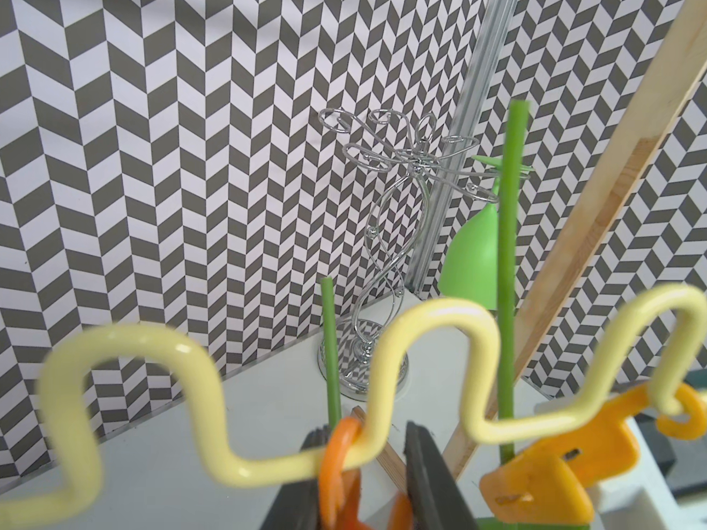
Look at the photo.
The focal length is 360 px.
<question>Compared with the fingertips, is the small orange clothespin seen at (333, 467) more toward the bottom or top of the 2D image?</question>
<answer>bottom</answer>
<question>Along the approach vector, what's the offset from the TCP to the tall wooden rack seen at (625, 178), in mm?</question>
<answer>145</answer>
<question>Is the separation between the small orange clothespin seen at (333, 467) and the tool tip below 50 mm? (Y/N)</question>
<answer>Y</answer>
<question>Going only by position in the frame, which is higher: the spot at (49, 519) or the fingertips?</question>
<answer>the fingertips</answer>
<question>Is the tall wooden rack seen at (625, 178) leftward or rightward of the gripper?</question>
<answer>right</answer>
